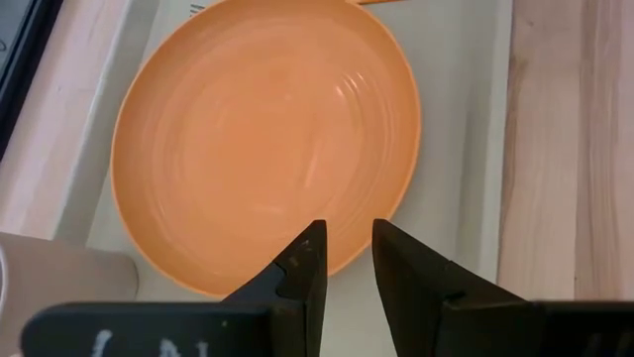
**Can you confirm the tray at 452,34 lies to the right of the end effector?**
yes

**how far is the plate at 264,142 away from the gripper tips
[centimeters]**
18.1

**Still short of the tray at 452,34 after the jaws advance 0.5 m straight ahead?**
no

